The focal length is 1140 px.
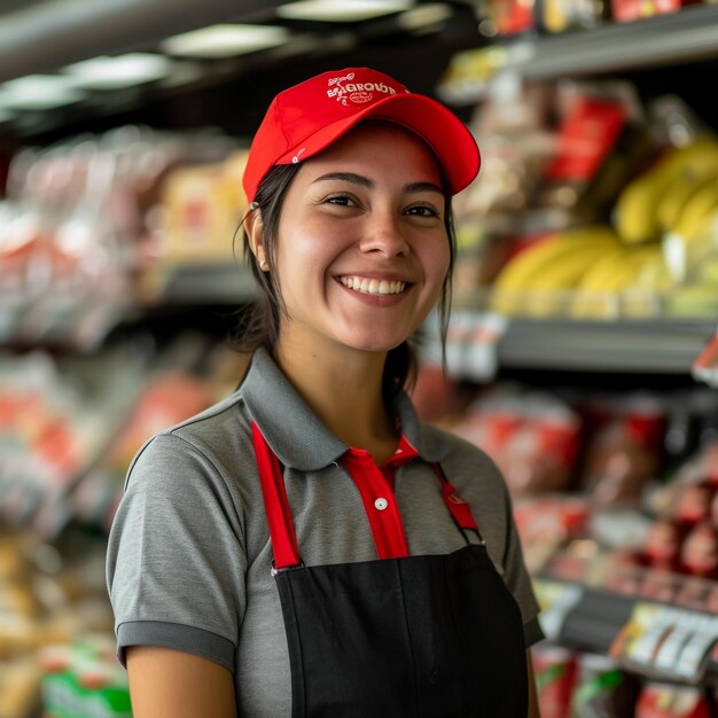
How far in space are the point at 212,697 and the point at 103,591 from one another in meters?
2.15

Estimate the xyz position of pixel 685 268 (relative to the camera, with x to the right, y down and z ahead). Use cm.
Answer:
(57, -16, 199)

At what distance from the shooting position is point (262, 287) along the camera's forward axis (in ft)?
4.58

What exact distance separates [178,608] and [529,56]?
1297 millimetres

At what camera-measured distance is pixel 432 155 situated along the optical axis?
1.35 m

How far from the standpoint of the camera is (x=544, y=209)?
2365 mm

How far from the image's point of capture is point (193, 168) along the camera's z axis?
321 cm

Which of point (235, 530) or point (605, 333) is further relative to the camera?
point (605, 333)

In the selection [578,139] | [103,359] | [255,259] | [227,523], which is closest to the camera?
[227,523]

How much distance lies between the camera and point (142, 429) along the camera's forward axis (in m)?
3.20

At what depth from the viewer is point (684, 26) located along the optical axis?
181 centimetres

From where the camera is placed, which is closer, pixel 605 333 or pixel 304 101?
pixel 304 101

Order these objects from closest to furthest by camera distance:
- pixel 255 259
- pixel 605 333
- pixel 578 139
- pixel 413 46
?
pixel 255 259 < pixel 605 333 < pixel 578 139 < pixel 413 46

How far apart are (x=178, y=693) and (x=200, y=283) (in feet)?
5.77

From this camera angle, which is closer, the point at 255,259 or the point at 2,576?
the point at 255,259

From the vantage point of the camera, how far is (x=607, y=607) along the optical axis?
6.20ft

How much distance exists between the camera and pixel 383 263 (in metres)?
1.26

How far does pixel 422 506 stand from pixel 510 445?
1.22 meters

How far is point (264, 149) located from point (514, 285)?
1.04 metres

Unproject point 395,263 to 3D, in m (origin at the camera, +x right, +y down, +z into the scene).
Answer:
(0.04, -0.11, 1.28)

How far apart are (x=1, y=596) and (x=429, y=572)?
2.15m

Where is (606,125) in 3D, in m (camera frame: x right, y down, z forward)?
(0.50, -0.47, 2.29)

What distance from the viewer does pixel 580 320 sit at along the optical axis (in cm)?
201
